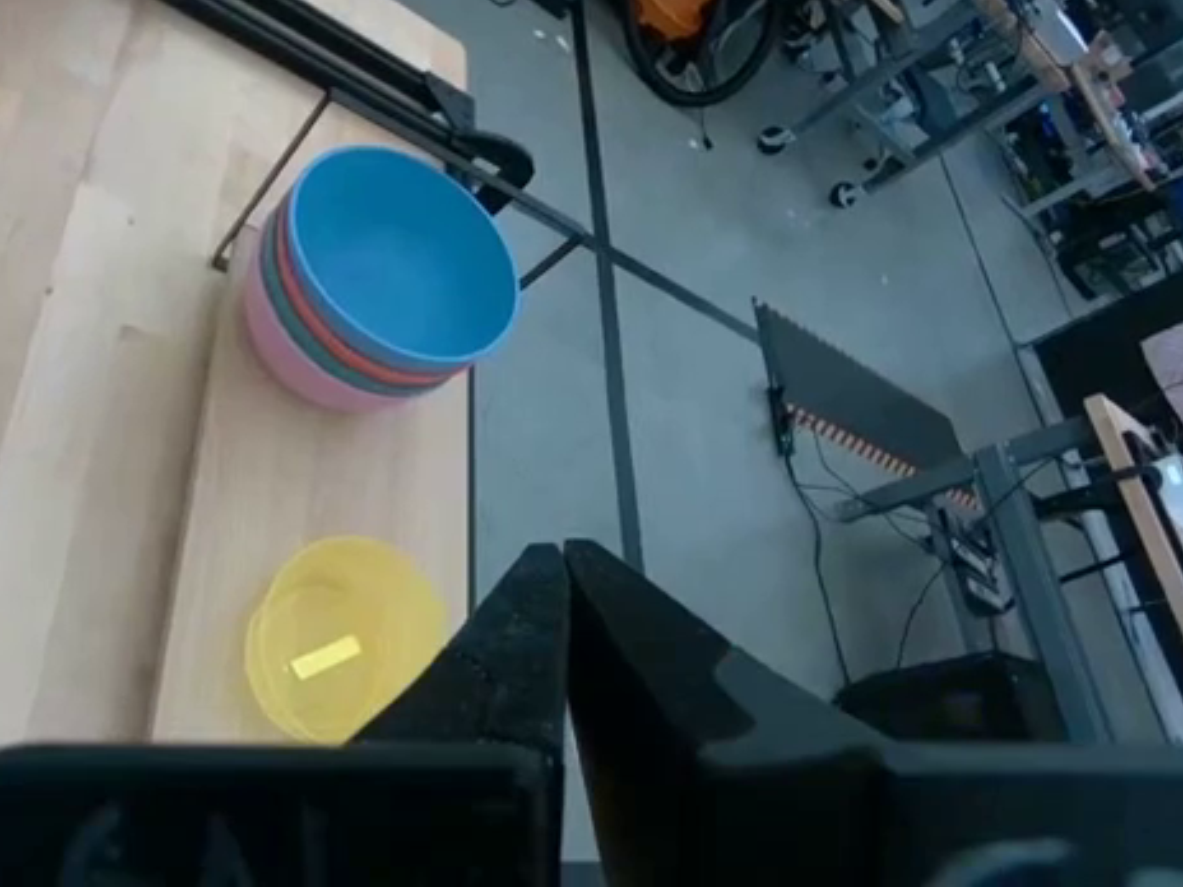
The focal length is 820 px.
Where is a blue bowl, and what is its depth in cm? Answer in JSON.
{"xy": [406, 271], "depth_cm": 53.7}
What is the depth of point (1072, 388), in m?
4.444
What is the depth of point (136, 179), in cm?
58.2
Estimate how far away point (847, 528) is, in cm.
272.1
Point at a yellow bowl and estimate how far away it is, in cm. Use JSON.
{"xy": [350, 620], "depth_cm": 49.7}
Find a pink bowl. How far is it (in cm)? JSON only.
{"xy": [299, 373], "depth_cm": 48.4}
